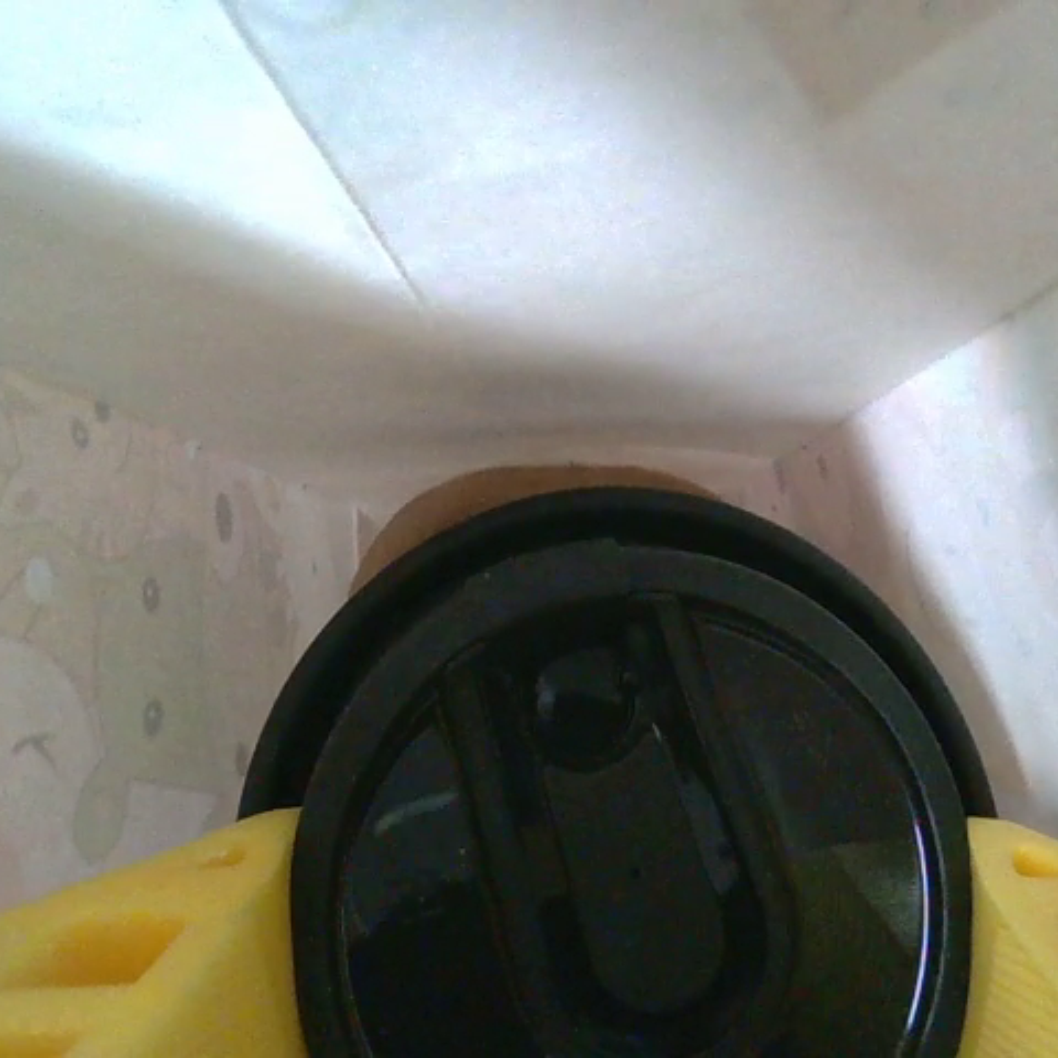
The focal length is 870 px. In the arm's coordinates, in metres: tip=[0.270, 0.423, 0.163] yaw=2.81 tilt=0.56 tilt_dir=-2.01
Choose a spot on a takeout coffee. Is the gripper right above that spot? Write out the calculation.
Takeout coffee: at (627, 796)
Going straight down, the gripper lands at: (629, 866)
Gap right in the image ≈ -0.001 m
Gap up in the image ≈ 0.009 m
Image right, in the arm's axes = (cos(yaw), sin(yaw)) = (cos(2.81), sin(2.81)) = (-0.946, 0.326)
Image up, in the arm's axes = (-sin(yaw), cos(yaw)) = (-0.326, -0.946)
Move = gap right × image right + gap up × image up = -0.001 × (-0.946, 0.326) + 0.009 × (-0.326, -0.946) = (-0.002, -0.009) m
Goal = tip + move = (0.270, 0.423) + (-0.002, -0.009) = (0.268, 0.414) m
Distance to move = √((-0.002)² + (-0.009)²) = 0.009 m
Lined up (within 0.02 m)? 0.009 < 0.02, so yes
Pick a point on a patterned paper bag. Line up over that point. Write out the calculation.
Patterned paper bag: at (585, 221)
Going straight down, the gripper lands at: (629, 866)
Gap right in the image ≈ -0.005 m
Gap up in the image ≈ 0.062 m
Image right, in the arm's axes = (cos(yaw), sin(yaw)) = (cos(2.81), sin(2.81)) = (-0.946, 0.326)
Image up, in the arm's axes = (-sin(yaw), cos(yaw)) = (-0.326, -0.946)
Move = gap right × image right + gap up × image up = -0.005 × (-0.946, 0.326) + 0.062 × (-0.326, -0.946) = (-0.015, -0.060) m
Goal = tip + move = (0.270, 0.423) + (-0.015, -0.060) = (0.255, 0.363) m
Distance to move = √((-0.015)² + (-0.060)²) = 0.062 m
Already lined up (within 0.02 m)? 0.062 ≥ 0.02, so no
